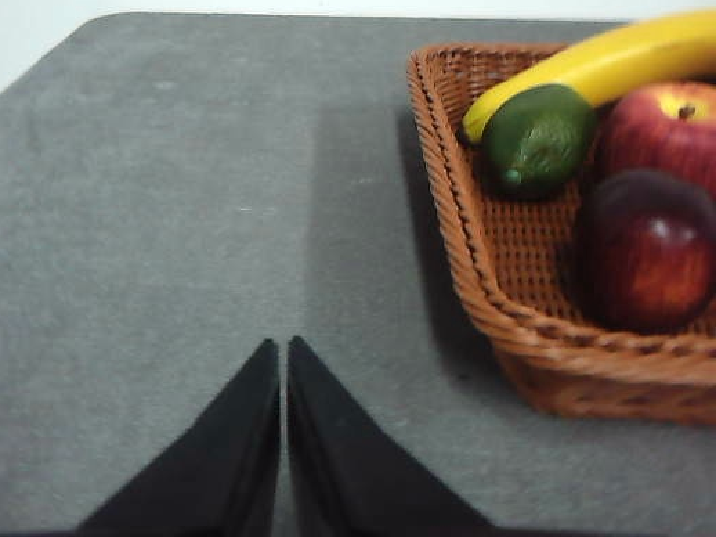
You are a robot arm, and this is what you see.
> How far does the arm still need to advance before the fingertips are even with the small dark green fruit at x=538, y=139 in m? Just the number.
0.223
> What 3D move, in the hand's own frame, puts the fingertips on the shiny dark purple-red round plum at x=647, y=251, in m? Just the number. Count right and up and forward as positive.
[+0.143, -0.033, +0.123]
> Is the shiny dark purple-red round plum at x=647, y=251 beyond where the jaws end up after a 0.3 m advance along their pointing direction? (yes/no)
no
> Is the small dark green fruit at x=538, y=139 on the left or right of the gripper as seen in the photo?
right
